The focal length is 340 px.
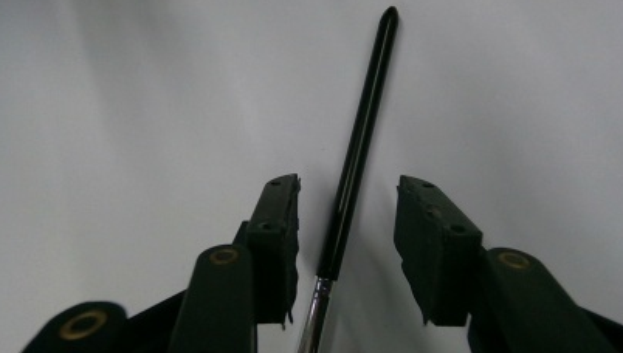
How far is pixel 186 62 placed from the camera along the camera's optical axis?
13.9 cm

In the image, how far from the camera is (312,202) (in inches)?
4.75

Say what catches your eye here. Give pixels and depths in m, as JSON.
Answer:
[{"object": "brush", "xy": [358, 154], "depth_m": 0.118}]

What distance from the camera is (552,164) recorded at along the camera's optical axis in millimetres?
114

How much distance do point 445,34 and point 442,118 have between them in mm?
34

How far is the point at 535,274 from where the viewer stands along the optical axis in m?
0.061

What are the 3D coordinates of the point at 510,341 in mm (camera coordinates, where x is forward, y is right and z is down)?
(53, 31, 26)

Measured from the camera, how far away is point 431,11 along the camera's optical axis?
131mm

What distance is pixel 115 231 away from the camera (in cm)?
12.7

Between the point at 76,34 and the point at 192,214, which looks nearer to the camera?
the point at 192,214

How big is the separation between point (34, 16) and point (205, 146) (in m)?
0.106

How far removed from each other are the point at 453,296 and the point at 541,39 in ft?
0.359

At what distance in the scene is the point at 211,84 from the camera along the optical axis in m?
0.135

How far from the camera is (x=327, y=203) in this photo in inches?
4.72

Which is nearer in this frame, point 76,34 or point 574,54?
point 574,54

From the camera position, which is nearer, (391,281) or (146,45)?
(391,281)

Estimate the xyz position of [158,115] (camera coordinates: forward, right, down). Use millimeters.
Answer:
(135, -61, -25)

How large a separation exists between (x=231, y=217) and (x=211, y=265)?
61 millimetres
